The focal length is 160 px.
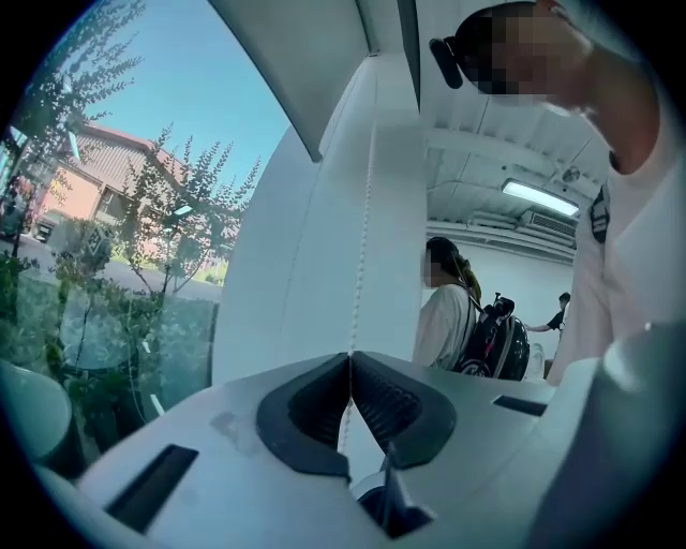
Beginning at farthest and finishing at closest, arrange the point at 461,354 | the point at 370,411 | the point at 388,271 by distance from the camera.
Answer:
the point at 461,354
the point at 388,271
the point at 370,411

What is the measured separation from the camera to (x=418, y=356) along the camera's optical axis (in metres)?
0.512

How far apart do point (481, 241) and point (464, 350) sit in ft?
8.261

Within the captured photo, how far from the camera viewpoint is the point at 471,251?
2211 mm

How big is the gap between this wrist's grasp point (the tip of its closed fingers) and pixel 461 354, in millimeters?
616

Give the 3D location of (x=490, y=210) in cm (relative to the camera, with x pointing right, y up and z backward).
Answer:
(212.7, 92.4, -180.4)

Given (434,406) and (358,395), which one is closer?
(434,406)

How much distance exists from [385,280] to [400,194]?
0.142 meters

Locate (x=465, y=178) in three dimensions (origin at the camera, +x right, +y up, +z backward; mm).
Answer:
(1434, 1133, -1492)

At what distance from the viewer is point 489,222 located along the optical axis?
6.052ft

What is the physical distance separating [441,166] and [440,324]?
1844 mm

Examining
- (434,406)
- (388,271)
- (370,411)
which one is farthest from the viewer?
(388,271)

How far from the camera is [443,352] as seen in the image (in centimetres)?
50.2

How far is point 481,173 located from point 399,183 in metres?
2.065

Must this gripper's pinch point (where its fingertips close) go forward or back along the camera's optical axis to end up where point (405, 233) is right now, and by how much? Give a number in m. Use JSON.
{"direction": "forward", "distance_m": 0.116}

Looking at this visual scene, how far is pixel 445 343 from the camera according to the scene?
1.643 ft

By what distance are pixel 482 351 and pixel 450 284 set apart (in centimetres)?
27.7

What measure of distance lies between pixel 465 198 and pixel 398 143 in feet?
7.611

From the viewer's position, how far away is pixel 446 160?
136.6cm

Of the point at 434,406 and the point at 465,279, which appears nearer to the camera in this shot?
the point at 434,406

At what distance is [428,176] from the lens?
1.659m

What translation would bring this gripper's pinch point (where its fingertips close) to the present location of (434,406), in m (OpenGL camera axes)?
(0.024, 0.005, 0.066)

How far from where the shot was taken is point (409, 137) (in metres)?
0.255

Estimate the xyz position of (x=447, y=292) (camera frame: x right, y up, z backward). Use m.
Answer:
(0.386, -0.070, -0.548)

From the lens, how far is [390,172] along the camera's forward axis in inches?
9.73

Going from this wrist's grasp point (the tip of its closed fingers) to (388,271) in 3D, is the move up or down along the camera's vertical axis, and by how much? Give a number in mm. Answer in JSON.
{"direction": "up", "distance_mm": 56}

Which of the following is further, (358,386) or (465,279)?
(465,279)
